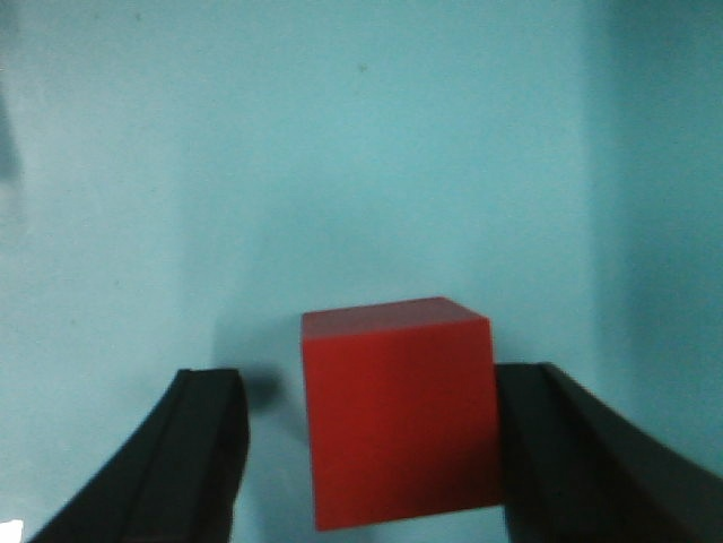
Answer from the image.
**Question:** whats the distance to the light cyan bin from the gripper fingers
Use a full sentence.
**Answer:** From the end effector fingertips to the light cyan bin it is 6.2 centimeters.

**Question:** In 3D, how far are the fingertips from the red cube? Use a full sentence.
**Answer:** Measured from the fingertips, the red cube is 2.0 centimeters away.

